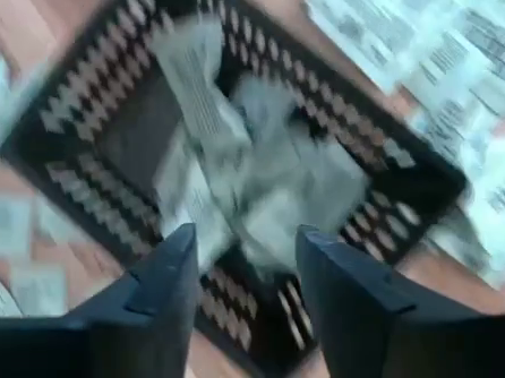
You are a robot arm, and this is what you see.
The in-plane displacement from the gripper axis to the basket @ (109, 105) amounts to 2.6 inches left and 0.9 inches up.
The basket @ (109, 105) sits 4.6 inches from the gripper's fingertips.
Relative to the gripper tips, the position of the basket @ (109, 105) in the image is higher.
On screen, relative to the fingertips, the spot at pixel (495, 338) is lower.
